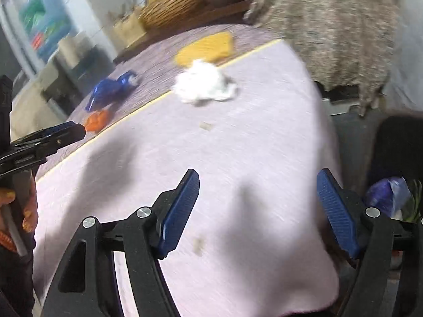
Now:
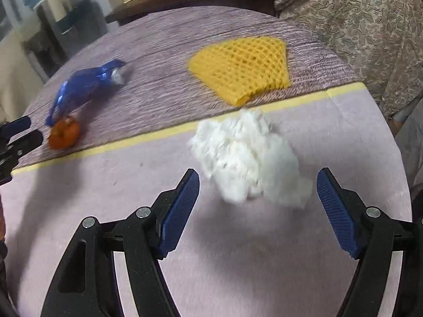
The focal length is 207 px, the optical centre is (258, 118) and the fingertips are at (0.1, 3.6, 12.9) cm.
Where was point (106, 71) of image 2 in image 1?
[124, 78]
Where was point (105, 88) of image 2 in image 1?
[125, 89]
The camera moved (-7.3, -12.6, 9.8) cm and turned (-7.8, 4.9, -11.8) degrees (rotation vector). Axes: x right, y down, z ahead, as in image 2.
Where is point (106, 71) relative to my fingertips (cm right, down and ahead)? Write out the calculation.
Match in image 1: (124, 78)
Lens distortion: too large to triangulate
Depth: about 22.2 cm
Right of the camera: about -20.9 cm
Down from the camera: about -6.5 cm
Offset = (right, down, depth) - fingertips = (-20.9, -6.5, 22.2) - (0.1, 3.6, 12.9) = (-21.0, -10.1, 9.3) cm
Would closing now pinch that exact spot? no
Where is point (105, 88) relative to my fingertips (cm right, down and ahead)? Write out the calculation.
Match in image 1: (125, 89)
Lens distortion: too large to triangulate
Depth: about 22.8 cm
Right of the camera: about -21.2 cm
Down from the camera: about -4.2 cm
Offset = (right, down, depth) - fingertips = (-21.2, -4.2, 22.8) - (0.1, 3.6, 12.9) = (-21.3, -7.8, 9.9) cm
Would closing now pinch that exact spot? no
